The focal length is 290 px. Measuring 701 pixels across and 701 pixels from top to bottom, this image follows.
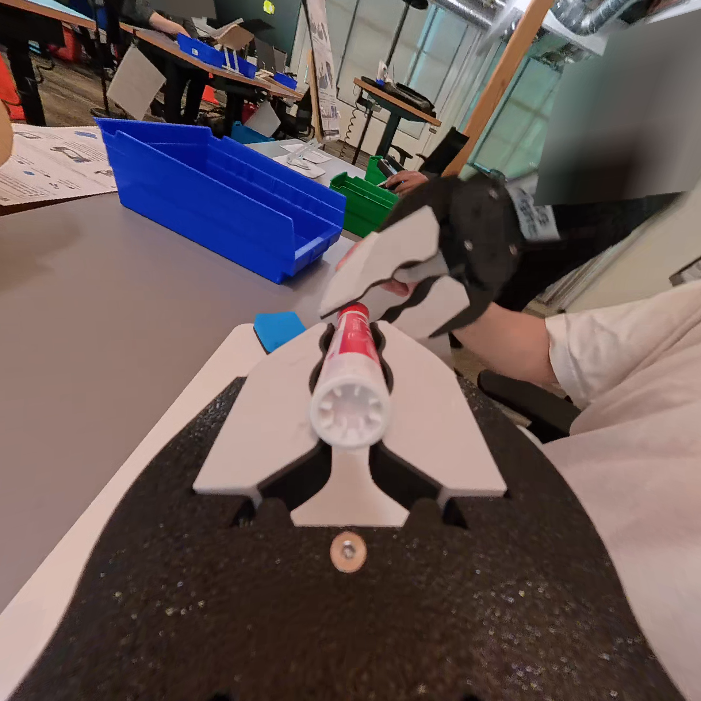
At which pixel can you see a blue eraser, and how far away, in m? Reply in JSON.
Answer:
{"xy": [279, 330], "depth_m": 0.326}

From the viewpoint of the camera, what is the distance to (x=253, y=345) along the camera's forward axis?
32.4 centimetres

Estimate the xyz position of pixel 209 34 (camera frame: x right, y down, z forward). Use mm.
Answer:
(-1327, -2964, 2759)

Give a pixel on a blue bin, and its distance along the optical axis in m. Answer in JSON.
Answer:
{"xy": [212, 197], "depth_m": 0.374}

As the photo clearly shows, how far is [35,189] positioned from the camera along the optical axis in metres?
0.389

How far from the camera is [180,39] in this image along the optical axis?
2.408 metres

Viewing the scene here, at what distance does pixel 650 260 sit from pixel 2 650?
404.2 cm

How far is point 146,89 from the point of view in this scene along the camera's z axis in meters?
2.511

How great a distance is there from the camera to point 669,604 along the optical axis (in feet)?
0.637

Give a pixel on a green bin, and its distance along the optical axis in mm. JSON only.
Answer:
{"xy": [360, 201], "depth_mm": 757}

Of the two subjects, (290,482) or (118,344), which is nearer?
(290,482)

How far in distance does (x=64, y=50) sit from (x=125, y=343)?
227.82 inches

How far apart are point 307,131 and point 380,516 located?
16.460ft

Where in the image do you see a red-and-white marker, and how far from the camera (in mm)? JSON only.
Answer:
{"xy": [351, 379], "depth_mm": 63}

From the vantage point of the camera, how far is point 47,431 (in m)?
0.201

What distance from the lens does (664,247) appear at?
2.656 meters

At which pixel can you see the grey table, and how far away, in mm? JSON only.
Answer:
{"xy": [114, 303], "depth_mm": 300}

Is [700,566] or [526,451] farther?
[700,566]

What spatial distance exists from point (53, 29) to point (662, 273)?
4.356 meters

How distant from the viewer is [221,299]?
0.363 m

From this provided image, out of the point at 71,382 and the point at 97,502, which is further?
the point at 71,382

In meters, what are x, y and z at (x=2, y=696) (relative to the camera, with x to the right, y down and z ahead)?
(-0.149, 0.148, 0.126)
